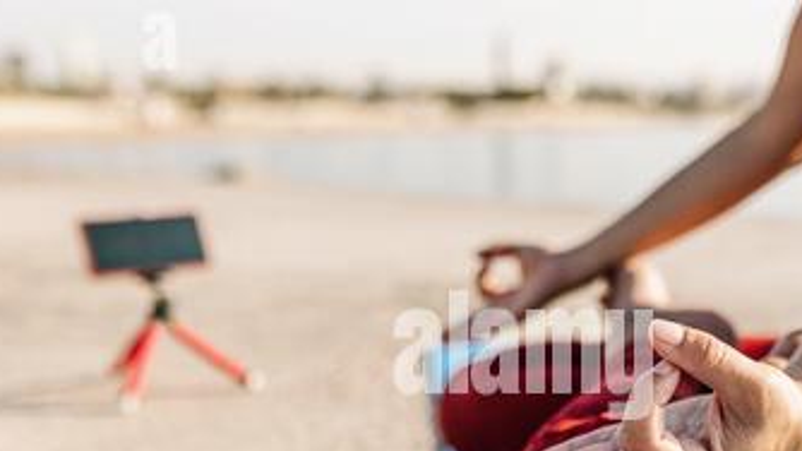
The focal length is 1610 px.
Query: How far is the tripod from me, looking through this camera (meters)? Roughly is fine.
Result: 1.9
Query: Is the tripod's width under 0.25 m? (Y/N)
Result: Y
